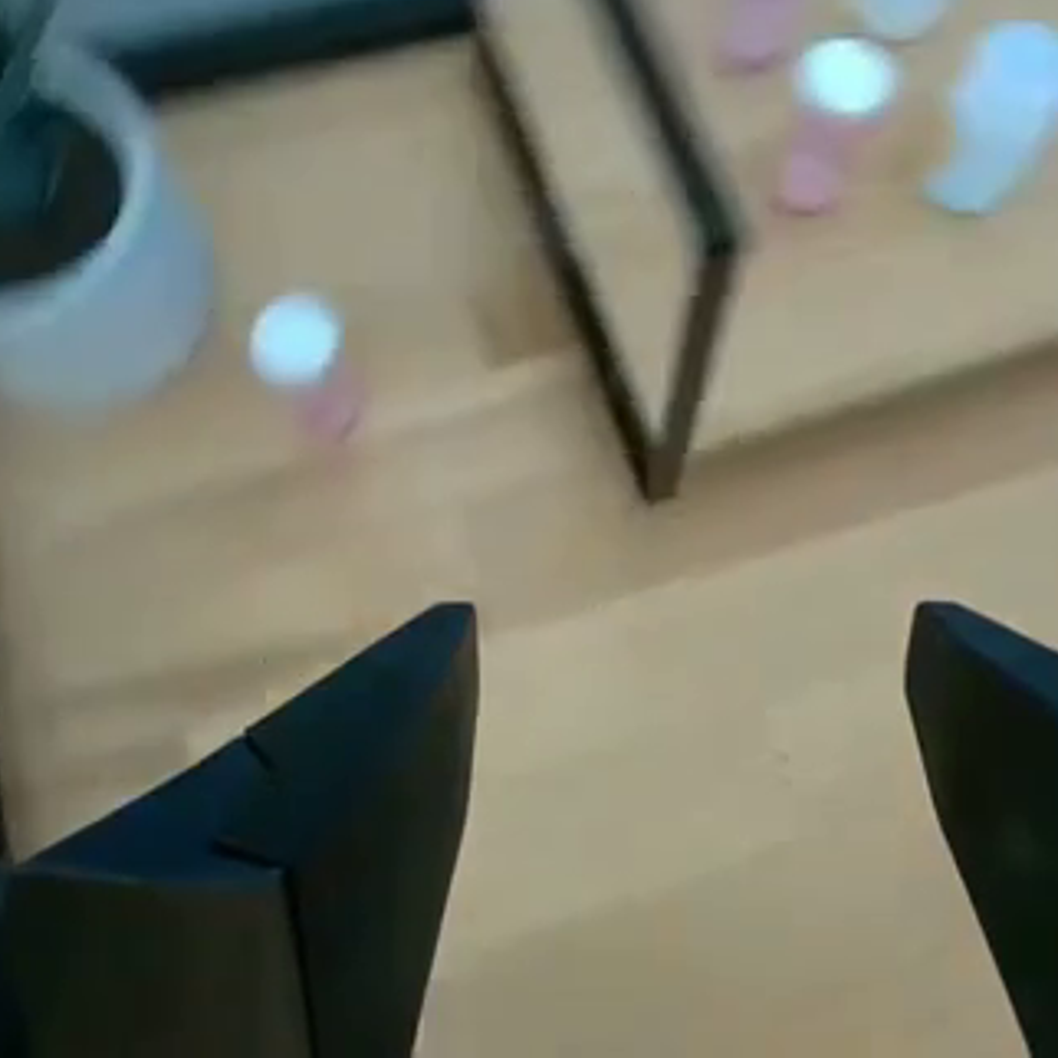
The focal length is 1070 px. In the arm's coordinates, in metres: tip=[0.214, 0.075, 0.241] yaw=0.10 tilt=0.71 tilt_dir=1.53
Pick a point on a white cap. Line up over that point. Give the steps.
White cap: at (294, 349)
Going straight down, the gripper lands at: (535, 807)
Offset right in the image ≈ -0.080 m
Offset up in the image ≈ 0.132 m
Image right, in the arm's axes = (cos(yaw), sin(yaw)) = (cos(0.10), sin(0.10)) = (0.995, 0.100)
Image up, in the arm's axes = (-sin(yaw), cos(yaw)) = (-0.100, 0.995)
Move = offset right * image right + offset up * image up = -0.080 * (0.995, 0.100) + 0.132 * (-0.100, 0.995) = (-0.093, 0.123) m
Goal = tip + move = (0.214, 0.075) + (-0.093, 0.123) = (0.121, 0.198) m
Distance to move = sqrt((-0.093)^2 + 0.123^2) = 0.154 m
Lined up before moving (within 0.02 m)? 0.154 >= 0.02, so no
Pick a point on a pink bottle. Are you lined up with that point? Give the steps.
Pink bottle: at (849, 70)
Going straight down, the gripper lands at: (535, 807)
Offset right in the image ≈ 0.084 m
Offset up in the image ≈ 0.204 m
Image right, in the arm's axes = (cos(yaw), sin(yaw)) = (cos(0.10), sin(0.10)) = (0.995, 0.100)
Image up, in the arm's axes = (-sin(yaw), cos(yaw)) = (-0.100, 0.995)
Move = offset right * image right + offset up * image up = 0.084 * (0.995, 0.100) + 0.204 * (-0.100, 0.995) = (0.063, 0.211) m
Goal = tip + move = (0.214, 0.075) + (0.063, 0.211) = (0.277, 0.286) m
Distance to move = sqrt(0.063^2 + 0.211^2) = 0.220 m
Lined up (within 0.02 m)? 0.220 >= 0.02, so no
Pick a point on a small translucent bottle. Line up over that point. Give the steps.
Small translucent bottle: at (1023, 77)
Going straight down, the gripper lands at: (535, 807)
Offset right in the image ≈ 0.137 m
Offset up in the image ≈ 0.204 m
Image right, in the arm's axes = (cos(yaw), sin(yaw)) = (cos(0.10), sin(0.10)) = (0.995, 0.100)
Image up, in the arm's axes = (-sin(yaw), cos(yaw)) = (-0.100, 0.995)
Move = offset right * image right + offset up * image up = 0.137 * (0.995, 0.100) + 0.204 * (-0.100, 0.995) = (0.116, 0.217) m
Goal = tip + move = (0.214, 0.075) + (0.116, 0.217) = (0.330, 0.292) m
Distance to move = sqrt(0.116^2 + 0.217^2) = 0.246 m
Lined up before moving (within 0.02 m)? 0.246 >= 0.02, so no
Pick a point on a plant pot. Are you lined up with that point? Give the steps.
Plant pot: at (67, 317)
Going straight down, the gripper lands at: (535, 807)
Offset right in the image ≈ -0.150 m
Offset up in the image ≈ 0.140 m
Image right, in the arm's axes = (cos(yaw), sin(yaw)) = (cos(0.10), sin(0.10)) = (0.995, 0.100)
Image up, in the arm's axes = (-sin(yaw), cos(yaw)) = (-0.100, 0.995)
Move = offset right * image right + offset up * image up = -0.150 * (0.995, 0.100) + 0.140 * (-0.100, 0.995) = (-0.163, 0.124) m
Goal = tip + move = (0.214, 0.075) + (-0.163, 0.124) = (0.051, 0.199) m
Distance to move = sqrt((-0.163)^2 + 0.124^2) = 0.205 m
Lined up (within 0.02 m)? 0.205 >= 0.02, so no
